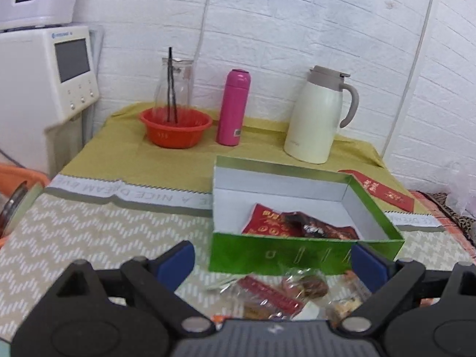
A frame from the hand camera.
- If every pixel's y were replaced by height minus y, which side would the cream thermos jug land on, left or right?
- right
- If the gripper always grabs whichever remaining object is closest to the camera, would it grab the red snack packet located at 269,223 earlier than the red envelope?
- yes
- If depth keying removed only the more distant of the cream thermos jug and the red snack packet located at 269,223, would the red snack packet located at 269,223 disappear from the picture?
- no
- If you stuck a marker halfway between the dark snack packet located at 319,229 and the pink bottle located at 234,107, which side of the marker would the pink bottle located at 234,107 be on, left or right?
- left
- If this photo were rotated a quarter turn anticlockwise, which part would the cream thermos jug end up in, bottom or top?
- top
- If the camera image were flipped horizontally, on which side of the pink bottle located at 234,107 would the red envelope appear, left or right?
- left
